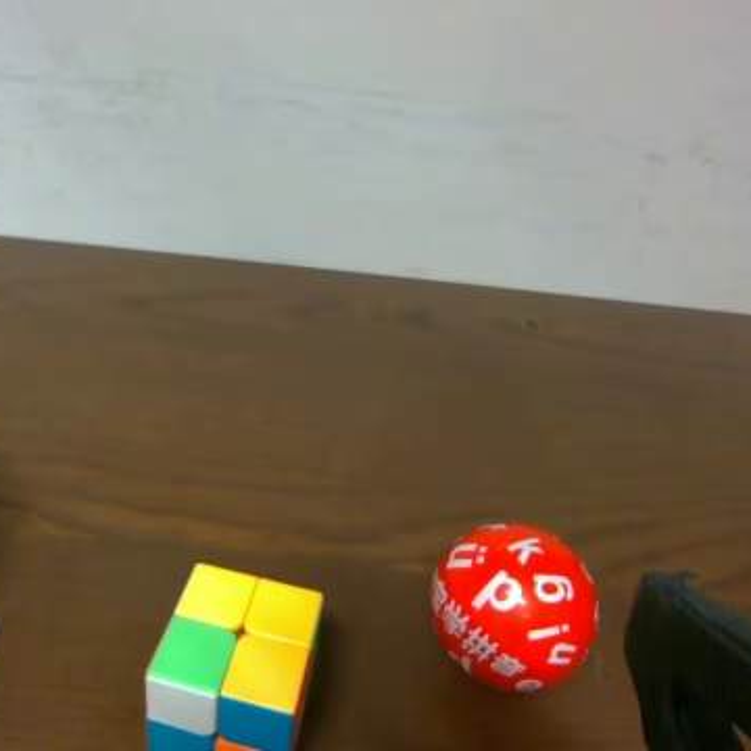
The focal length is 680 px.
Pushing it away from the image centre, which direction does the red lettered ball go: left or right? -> Right
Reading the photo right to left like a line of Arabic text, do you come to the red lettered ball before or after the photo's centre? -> Before
